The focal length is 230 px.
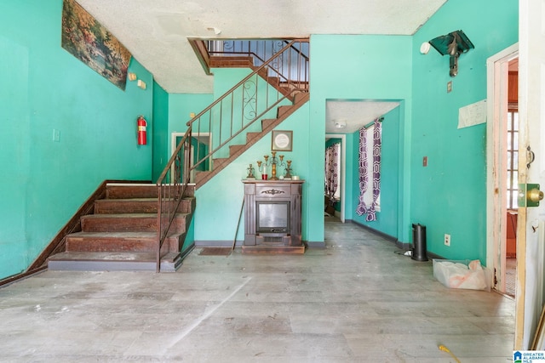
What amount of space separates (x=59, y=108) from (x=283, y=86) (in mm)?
3800

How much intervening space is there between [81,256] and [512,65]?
6.04 m

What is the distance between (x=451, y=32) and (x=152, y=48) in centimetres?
441

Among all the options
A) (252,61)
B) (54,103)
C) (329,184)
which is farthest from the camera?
(329,184)

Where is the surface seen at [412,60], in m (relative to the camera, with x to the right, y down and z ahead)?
(2.21, -1.91, 3.59)

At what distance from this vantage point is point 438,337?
153 centimetres

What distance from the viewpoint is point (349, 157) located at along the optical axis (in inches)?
240

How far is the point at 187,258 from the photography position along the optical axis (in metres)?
3.13

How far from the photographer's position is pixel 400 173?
3721 mm

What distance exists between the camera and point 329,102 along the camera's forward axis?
3818 mm

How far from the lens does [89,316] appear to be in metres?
1.73

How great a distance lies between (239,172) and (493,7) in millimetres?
3493

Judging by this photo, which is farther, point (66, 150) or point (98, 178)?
point (98, 178)

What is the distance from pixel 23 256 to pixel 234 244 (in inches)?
93.9

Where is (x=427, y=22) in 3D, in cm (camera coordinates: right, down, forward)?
(222, -229, 327)

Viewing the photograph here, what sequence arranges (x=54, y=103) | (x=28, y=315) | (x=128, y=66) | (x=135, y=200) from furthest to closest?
(x=128, y=66) > (x=135, y=200) > (x=54, y=103) > (x=28, y=315)

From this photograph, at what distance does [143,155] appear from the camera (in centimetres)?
480

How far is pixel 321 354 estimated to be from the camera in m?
1.37

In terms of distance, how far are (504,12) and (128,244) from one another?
15.6ft

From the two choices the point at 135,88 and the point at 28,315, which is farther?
the point at 135,88

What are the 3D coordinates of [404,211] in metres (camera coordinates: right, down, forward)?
(2.10, 0.47, 3.61)

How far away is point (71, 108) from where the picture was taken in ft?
9.82

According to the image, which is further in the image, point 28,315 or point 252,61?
point 252,61
